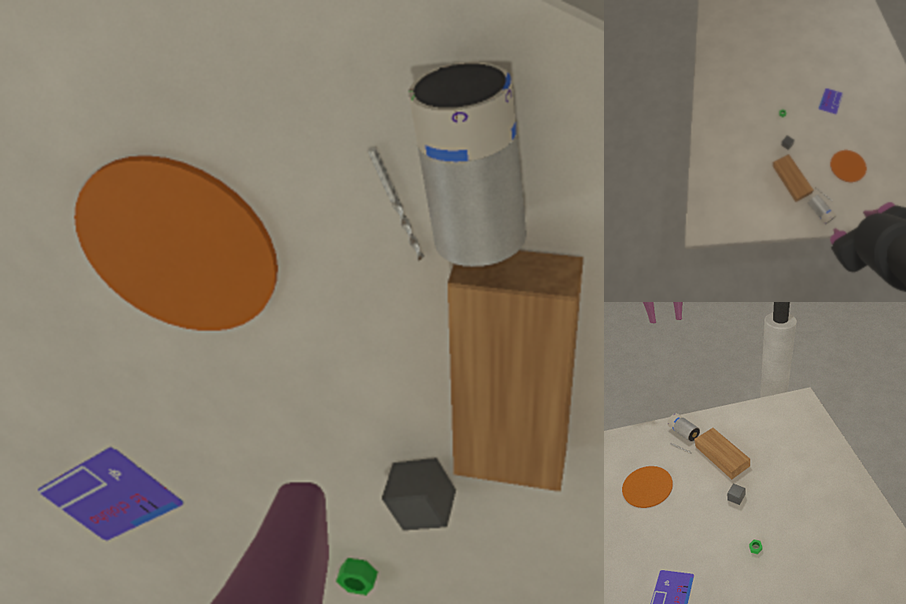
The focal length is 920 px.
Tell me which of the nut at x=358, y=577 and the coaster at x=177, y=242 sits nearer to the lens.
The coaster
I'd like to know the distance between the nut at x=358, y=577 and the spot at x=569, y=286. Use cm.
25.3 cm
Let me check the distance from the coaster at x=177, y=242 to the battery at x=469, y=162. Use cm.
15.1 cm
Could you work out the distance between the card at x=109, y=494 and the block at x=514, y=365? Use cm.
29.3 cm
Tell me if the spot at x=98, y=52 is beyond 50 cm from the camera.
No
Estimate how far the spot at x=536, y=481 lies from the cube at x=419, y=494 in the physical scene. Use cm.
6.0 cm
